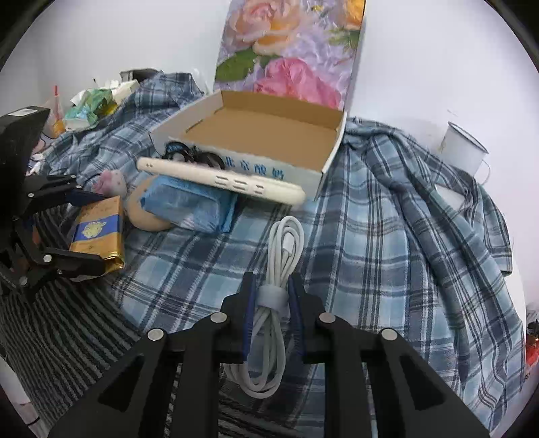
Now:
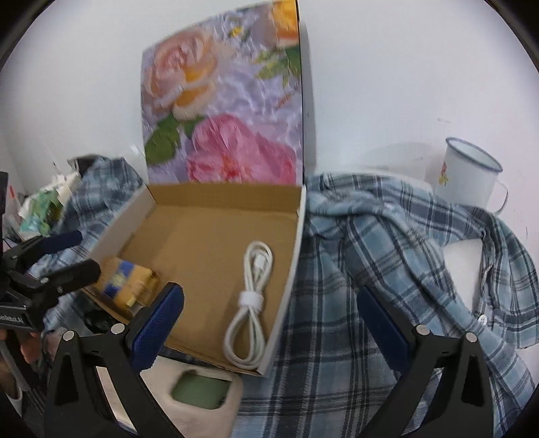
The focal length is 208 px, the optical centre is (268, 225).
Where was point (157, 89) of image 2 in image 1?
[242, 28]
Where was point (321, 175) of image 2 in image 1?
[354, 118]
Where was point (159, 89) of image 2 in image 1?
[243, 28]
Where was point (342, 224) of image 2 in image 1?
[365, 142]
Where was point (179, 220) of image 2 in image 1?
[245, 117]
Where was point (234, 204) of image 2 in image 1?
[292, 115]
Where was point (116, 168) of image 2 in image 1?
[180, 80]
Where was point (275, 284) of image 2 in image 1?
[320, 158]
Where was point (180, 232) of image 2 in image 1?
[247, 123]
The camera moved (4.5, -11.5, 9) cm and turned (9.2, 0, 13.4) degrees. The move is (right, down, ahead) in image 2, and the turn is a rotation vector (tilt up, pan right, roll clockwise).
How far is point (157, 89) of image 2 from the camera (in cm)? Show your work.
In image 1: (242, 28)
Lens distortion: too large to triangulate
Depth ≈ 26.6 cm
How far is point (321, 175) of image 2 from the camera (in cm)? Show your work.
In image 1: (354, 118)
Lens distortion: too large to triangulate
Depth ≈ 28.0 cm
